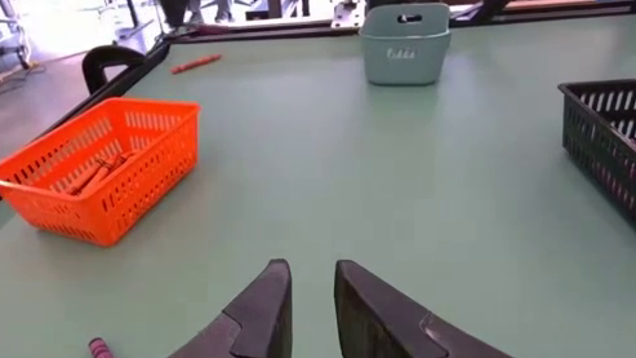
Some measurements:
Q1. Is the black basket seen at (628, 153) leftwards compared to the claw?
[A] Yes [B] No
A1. B

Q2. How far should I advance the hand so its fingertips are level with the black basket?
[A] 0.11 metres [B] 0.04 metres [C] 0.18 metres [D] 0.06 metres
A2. C

